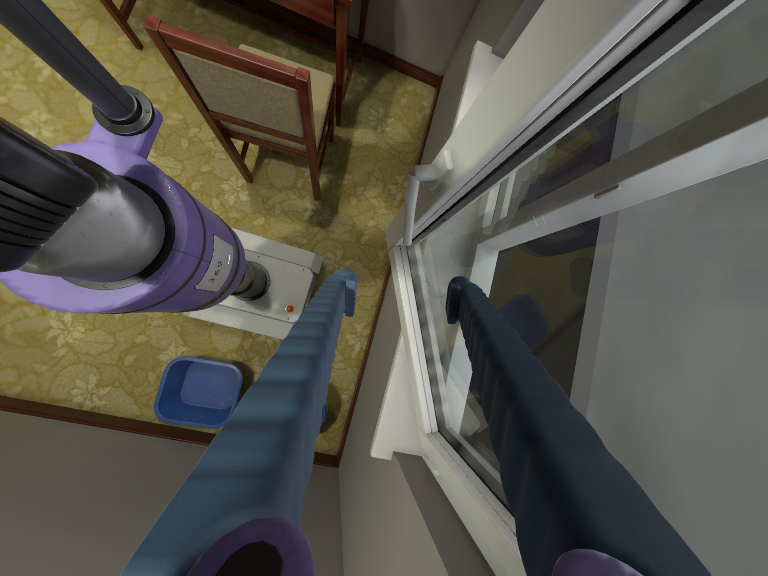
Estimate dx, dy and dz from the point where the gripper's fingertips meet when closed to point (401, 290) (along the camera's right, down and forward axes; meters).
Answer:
(0.027, -0.001, 0.410)

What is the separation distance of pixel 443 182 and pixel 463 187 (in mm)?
30

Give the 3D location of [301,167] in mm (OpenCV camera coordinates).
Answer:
(-507, -741, 1662)

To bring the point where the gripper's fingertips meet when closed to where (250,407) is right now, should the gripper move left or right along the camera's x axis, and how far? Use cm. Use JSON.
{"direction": "left", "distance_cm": 5.9}

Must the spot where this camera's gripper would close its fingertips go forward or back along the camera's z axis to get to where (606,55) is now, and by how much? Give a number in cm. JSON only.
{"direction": "back", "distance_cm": 12.1}

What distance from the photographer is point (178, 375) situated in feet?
4.58

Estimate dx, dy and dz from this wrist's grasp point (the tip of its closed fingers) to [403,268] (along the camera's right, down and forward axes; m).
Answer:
(0.033, -0.059, 0.419)

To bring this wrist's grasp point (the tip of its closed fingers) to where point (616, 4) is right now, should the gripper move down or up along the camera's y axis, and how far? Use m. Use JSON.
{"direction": "up", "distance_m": 0.170}

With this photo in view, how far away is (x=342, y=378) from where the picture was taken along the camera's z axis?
1.61 metres

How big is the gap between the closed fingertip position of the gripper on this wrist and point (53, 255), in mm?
453

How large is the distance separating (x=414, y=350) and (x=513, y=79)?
1.916 ft

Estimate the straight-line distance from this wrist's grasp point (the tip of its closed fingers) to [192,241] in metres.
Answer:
0.43

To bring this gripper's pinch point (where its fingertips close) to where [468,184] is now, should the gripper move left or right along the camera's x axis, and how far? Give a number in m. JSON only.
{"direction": "right", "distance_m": 0.096}

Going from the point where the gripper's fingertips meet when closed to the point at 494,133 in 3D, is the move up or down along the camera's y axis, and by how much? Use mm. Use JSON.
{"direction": "up", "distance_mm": 161}

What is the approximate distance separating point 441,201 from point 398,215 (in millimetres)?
214

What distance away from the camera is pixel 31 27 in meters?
0.31

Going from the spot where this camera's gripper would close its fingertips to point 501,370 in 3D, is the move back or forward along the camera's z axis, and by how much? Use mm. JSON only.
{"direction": "back", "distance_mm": 187}

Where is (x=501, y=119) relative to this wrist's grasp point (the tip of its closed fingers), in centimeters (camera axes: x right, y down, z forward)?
(9.2, -16.8, -4.5)

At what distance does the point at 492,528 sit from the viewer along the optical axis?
40.6 centimetres

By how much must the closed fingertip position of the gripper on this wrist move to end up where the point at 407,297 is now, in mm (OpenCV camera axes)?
(43, 18, 411)
